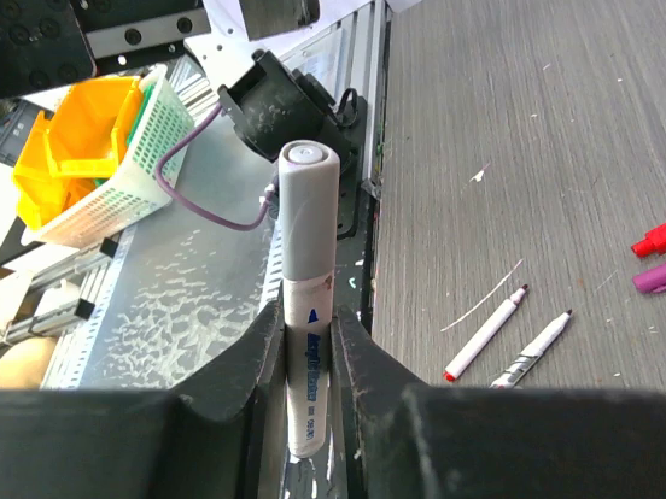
Measured point to point, the capped pen at (307, 274) and the point at (293, 66) are 69.3 cm apart.
The photo places the point at (444, 21) at a depth of 56.9 cm.
The depth of the capped pen at (307, 274) is 10.9 cm.
